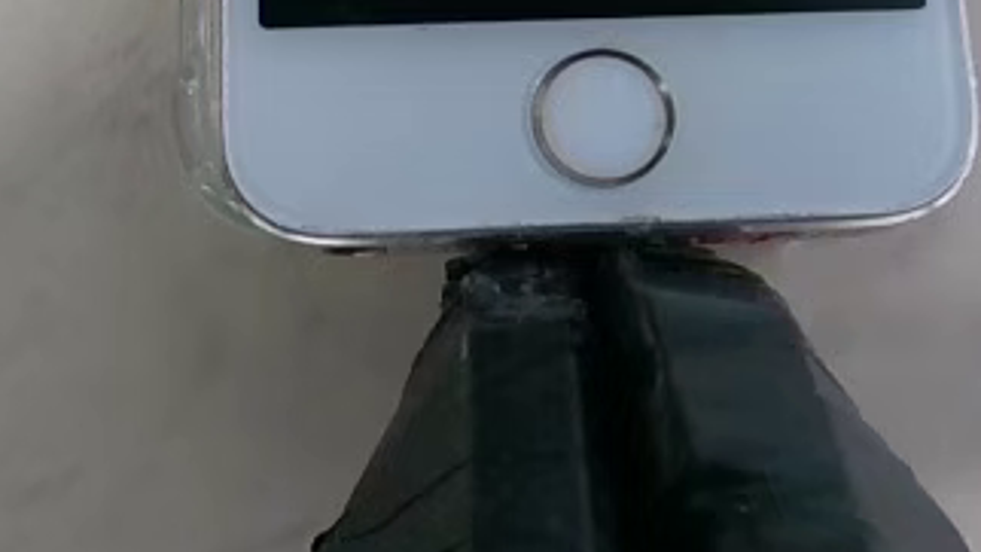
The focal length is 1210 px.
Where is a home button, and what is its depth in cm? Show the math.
Location: (595, 120)
Opposite edges: (531, 117), (668, 117)
Span in pixels = 668 - 531 = 137 px
Real span: about 1.0 cm
Distance from the camera = focal length * real span / span in pixels = 1210 * 1.0 / 137 = 8.8 cm
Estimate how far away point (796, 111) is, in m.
0.090
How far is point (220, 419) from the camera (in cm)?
9.9
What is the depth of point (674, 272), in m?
0.087
